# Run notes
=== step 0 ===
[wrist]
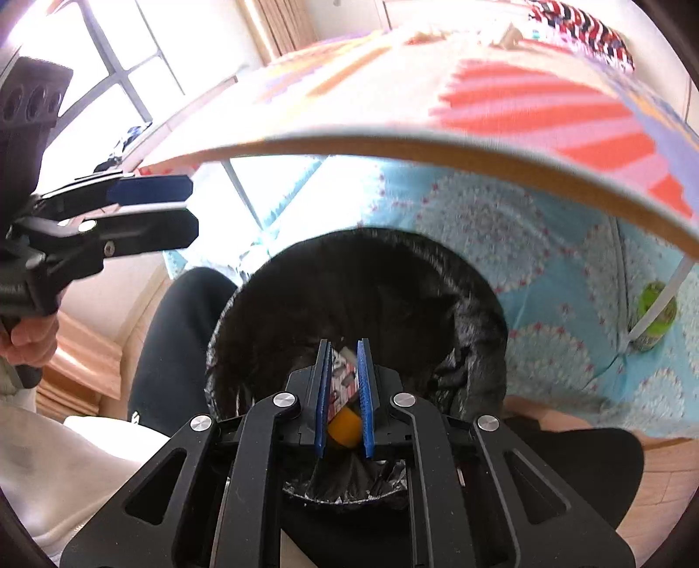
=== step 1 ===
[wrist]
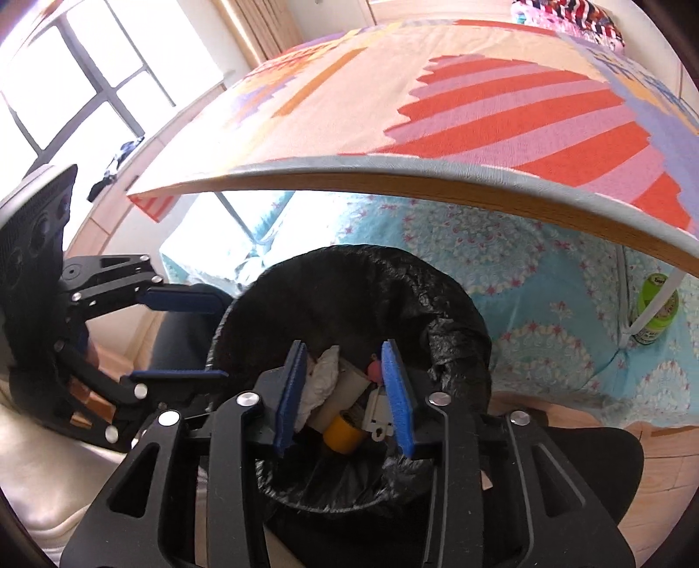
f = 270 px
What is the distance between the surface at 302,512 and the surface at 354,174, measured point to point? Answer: 0.236 m
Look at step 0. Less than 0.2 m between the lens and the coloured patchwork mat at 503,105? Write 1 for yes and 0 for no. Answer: 1
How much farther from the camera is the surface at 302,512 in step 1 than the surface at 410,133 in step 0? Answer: 0.042 m
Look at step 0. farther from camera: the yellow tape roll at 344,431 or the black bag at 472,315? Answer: The yellow tape roll
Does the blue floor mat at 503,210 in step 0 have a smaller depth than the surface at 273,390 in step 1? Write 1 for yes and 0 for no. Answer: 0
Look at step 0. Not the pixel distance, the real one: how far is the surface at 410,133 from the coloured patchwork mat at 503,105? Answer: 0.076 m
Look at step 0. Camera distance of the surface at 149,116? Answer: 1.285 m
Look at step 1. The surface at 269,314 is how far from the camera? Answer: 0.273 m
